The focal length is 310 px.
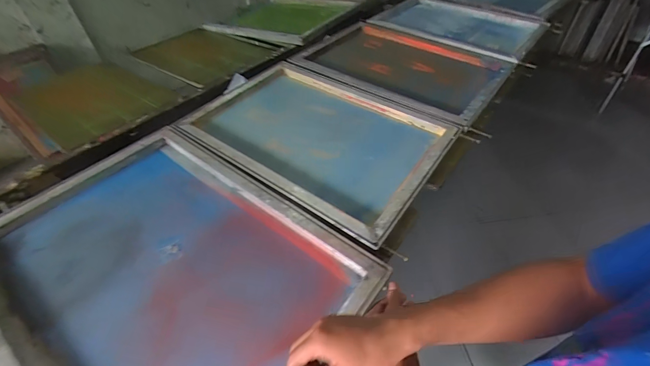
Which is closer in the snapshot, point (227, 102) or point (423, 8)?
point (227, 102)

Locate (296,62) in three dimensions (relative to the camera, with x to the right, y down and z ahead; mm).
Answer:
(-101, -431, 1111)

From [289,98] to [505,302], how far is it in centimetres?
77.7

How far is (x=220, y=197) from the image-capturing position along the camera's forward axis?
0.720m

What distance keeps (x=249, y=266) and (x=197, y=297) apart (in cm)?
10.6

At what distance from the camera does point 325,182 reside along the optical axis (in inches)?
29.16

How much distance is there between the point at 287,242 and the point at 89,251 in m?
0.380

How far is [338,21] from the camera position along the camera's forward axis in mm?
1318

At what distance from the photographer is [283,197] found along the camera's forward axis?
691 millimetres

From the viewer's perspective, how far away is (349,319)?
0.373 m

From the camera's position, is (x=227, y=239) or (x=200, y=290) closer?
(x=200, y=290)

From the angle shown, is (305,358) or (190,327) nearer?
(305,358)

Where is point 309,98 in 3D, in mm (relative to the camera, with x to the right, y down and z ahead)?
(-47, -256, 946)

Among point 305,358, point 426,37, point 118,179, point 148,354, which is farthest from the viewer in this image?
point 426,37

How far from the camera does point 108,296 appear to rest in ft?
1.799

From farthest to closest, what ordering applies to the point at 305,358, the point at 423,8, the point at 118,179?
the point at 423,8 → the point at 118,179 → the point at 305,358

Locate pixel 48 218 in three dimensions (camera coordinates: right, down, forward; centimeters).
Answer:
(-57.7, 7.4, 64.8)

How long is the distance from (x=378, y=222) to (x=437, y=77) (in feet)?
2.399

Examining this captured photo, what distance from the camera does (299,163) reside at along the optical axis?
76.7cm

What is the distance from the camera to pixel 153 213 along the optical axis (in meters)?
0.670

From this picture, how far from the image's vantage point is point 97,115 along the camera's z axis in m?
1.025

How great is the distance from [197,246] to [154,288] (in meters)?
0.103

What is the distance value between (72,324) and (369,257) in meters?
0.516
